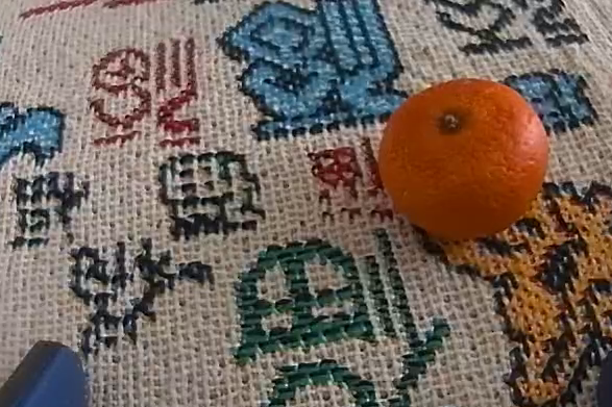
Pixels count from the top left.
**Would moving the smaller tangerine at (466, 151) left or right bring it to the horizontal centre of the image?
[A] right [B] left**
[B]

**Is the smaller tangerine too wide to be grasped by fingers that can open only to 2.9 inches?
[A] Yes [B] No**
[B]

